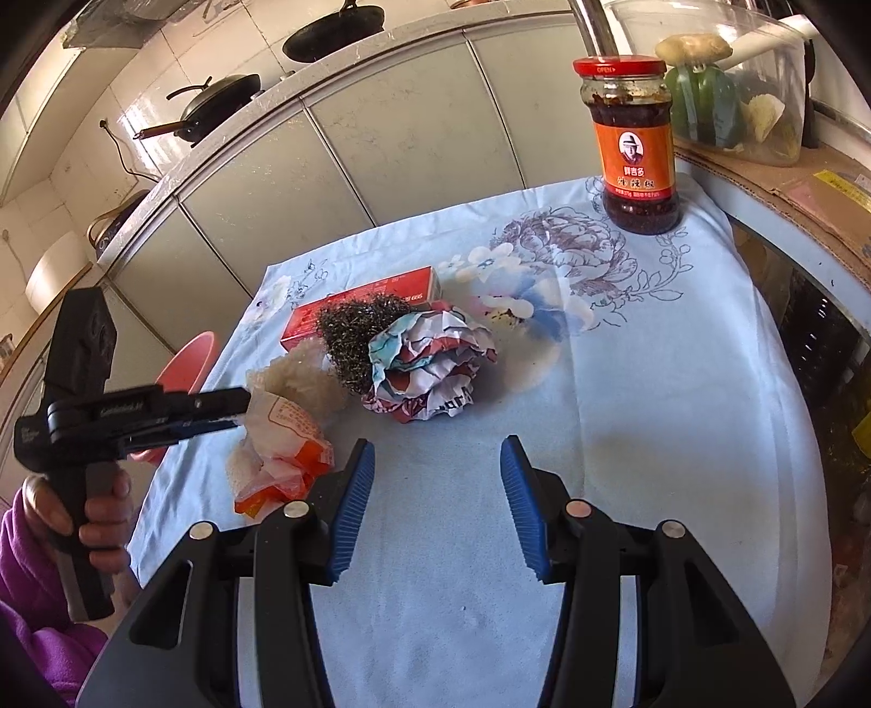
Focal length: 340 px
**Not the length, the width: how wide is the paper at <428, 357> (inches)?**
2.3in

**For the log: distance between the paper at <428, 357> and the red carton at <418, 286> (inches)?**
3.5in

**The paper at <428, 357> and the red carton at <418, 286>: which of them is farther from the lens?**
the red carton

